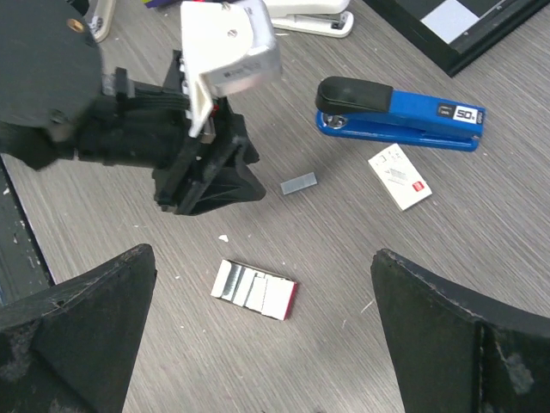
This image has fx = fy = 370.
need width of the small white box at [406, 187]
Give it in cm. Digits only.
3.1
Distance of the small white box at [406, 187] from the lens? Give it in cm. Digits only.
32.9
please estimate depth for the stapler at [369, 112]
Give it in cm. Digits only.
32.1
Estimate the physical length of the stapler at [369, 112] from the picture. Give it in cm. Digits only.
14.3
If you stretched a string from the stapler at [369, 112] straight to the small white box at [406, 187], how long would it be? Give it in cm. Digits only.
7.4
